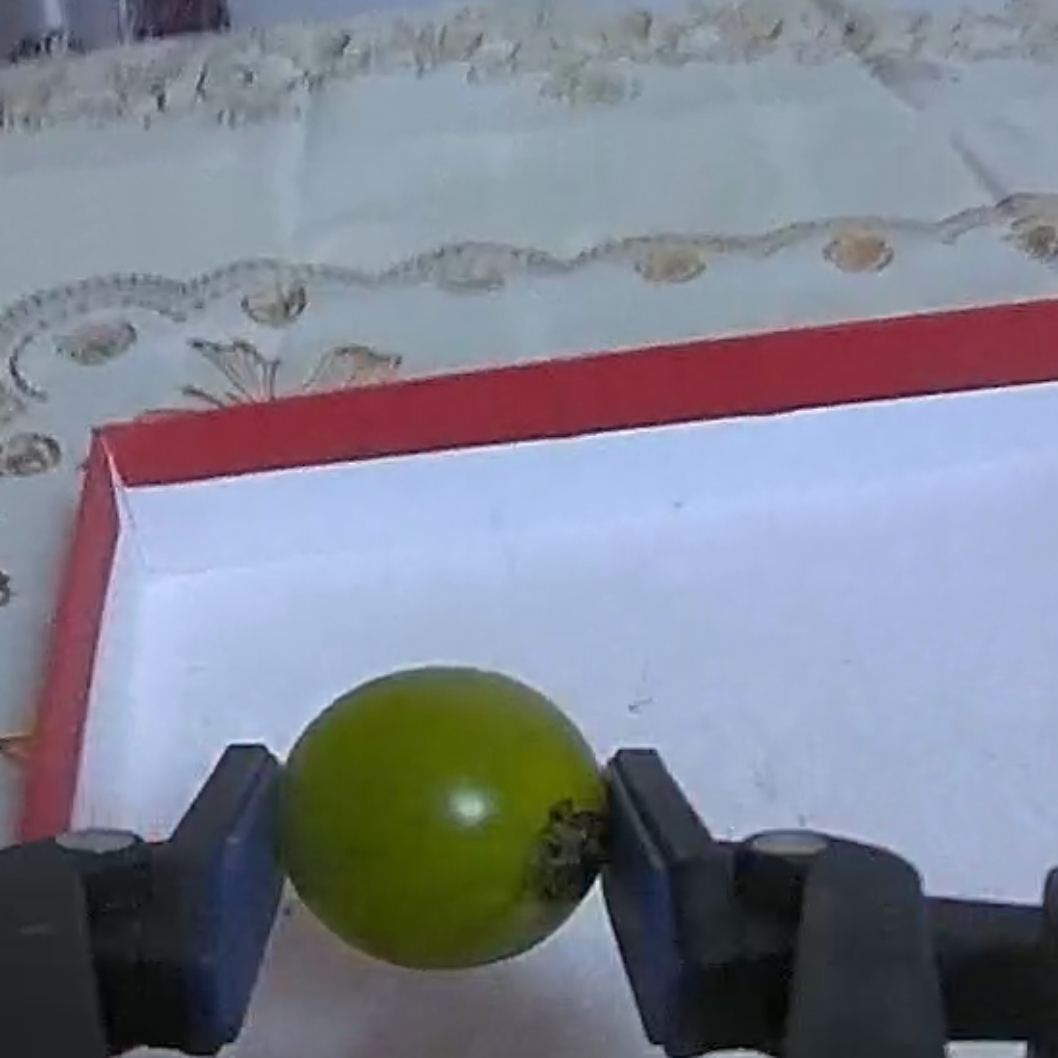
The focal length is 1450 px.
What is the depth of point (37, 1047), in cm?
7.3
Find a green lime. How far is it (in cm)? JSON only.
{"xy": [440, 821], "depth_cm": 13.2}
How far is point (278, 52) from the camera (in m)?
0.560
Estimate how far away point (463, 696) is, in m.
0.141
